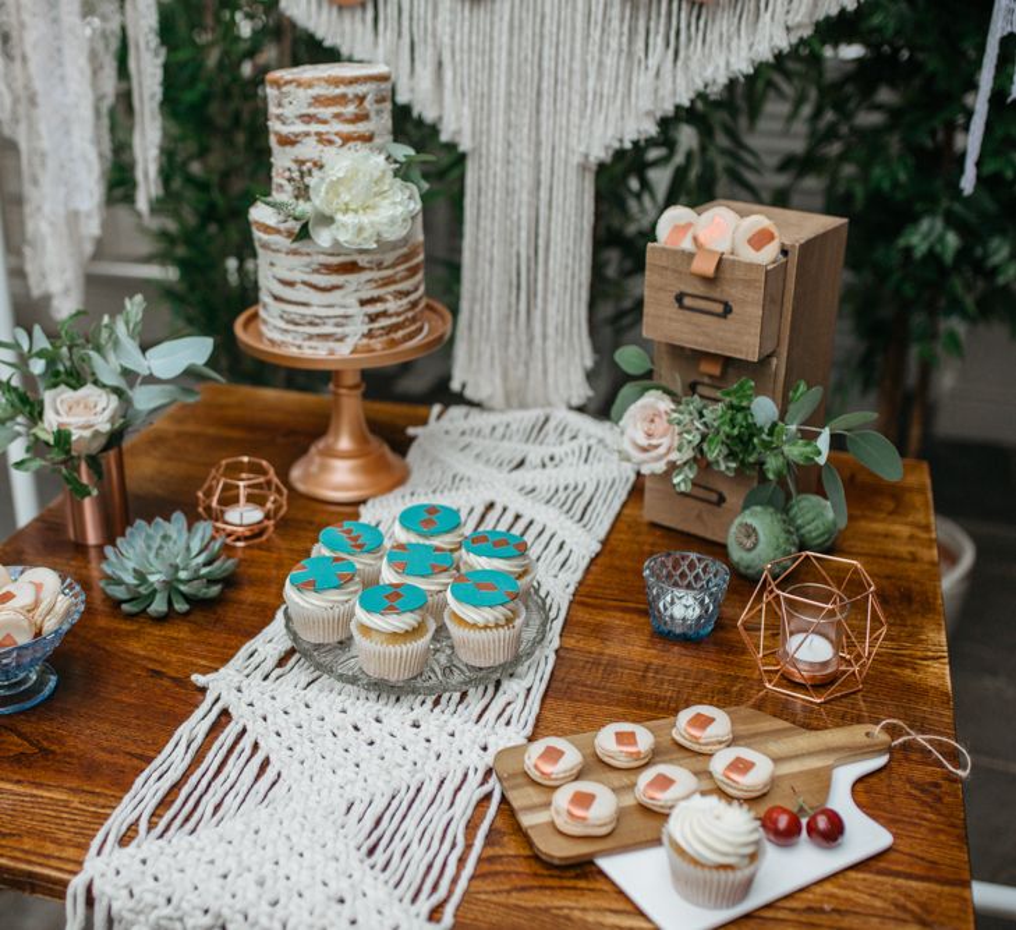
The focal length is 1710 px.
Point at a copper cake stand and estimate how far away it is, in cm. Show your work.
Pixel: (347, 427)
Opposite edges: (347, 357), (347, 502)
Apparent size = 502 − 357 = 145 px
Actual size ≈ 14.5 cm
Depth = focal length × actual size ÷ apparent size = 1710 × 14.5 ÷ 145 = 171.0 cm
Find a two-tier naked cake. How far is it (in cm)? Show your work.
Pixel: (336, 269)
Opposite edges: (325, 66), (347, 353)
Apparent size = √((347 − 325)² + (353 − 66)²) = 288 px
Actual size ≈ 27.1 cm
Depth = focal length × actual size ÷ apparent size = 1710 × 27.1 ÷ 288 = 160.9 cm
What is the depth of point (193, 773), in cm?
131.0
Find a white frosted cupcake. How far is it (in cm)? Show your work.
Pixel: (712, 851)
Opposite edges: (704, 795), (722, 906)
Apparent size = √((722 − 704)² + (906 − 795)²) = 112 px
Actual size ≈ 7.8 cm
Depth = focal length × actual size ÷ apparent size = 1710 × 7.8 ÷ 112 = 119.1 cm
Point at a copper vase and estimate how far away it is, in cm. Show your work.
Pixel: (101, 504)
Opposite edges: (87, 544), (117, 446)
Apparent size = √((117 − 87)² + (544 − 446)²) = 102 px
Actual size ≈ 9.5 cm
Depth = focal length × actual size ÷ apparent size = 1710 × 9.5 ÷ 102 = 159.3 cm
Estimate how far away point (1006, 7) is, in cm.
162.2
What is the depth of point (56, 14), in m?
1.814
